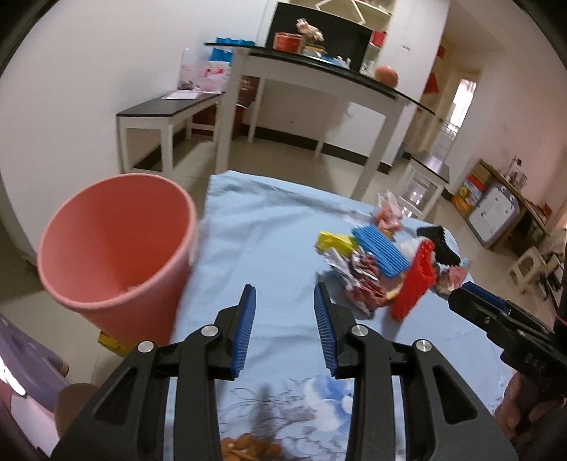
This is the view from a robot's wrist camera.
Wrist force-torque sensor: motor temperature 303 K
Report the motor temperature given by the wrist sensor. 303 K
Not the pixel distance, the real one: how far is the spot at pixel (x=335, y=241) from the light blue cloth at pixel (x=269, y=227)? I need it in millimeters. 91 mm
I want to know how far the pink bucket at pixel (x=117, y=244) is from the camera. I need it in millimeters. 287 mm
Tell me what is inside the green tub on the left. The tub is pinkish-red, not green, and looks empty.
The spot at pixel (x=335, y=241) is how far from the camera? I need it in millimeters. 283 mm
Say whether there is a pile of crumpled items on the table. Yes, there is.
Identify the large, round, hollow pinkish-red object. It is a plastic tub.
